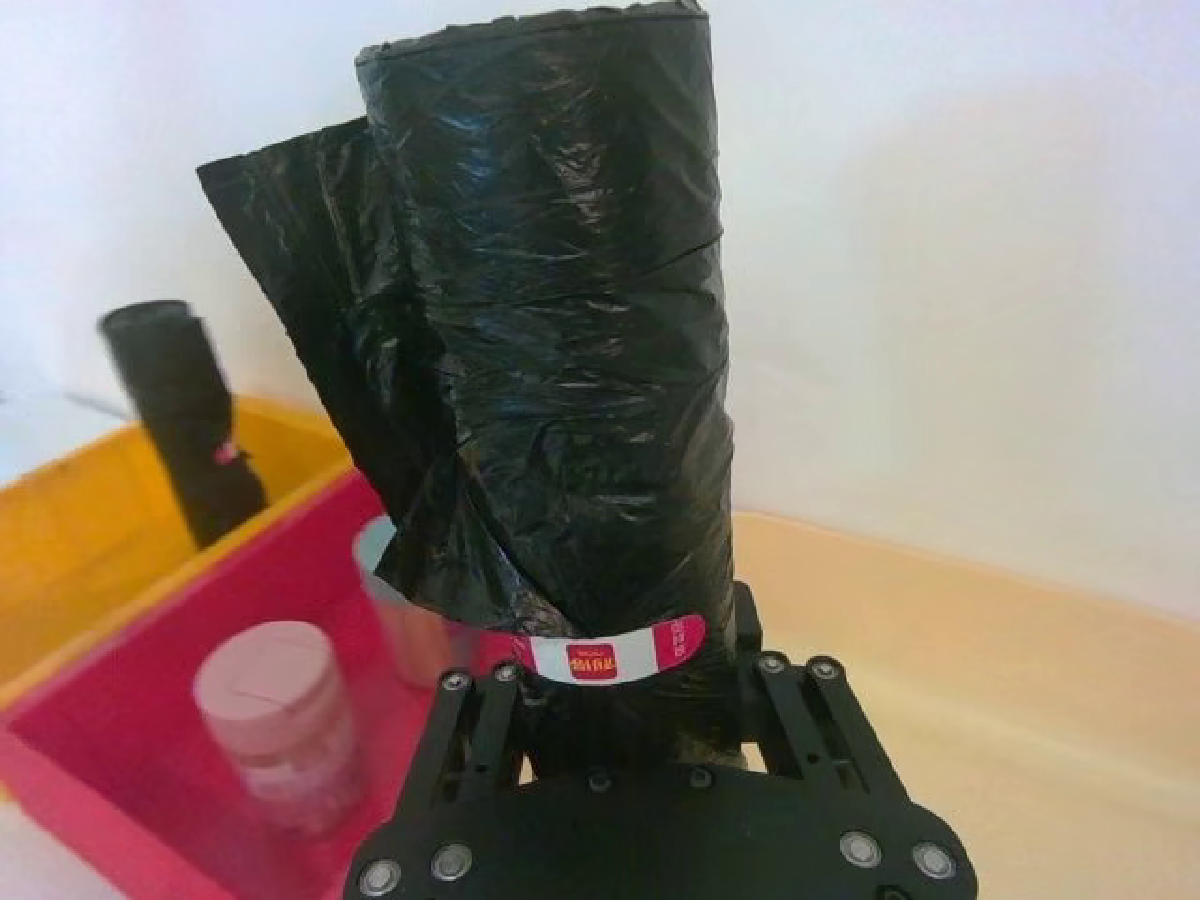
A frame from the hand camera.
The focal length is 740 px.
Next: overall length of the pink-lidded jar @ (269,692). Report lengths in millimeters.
Roughly 89 mm.
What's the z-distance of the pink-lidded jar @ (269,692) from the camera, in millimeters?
The depth is 272 mm.
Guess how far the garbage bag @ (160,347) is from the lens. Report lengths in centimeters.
37.6 cm, roughly.
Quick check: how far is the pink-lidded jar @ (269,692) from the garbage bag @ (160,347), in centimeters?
Best guess: 20.4 cm.
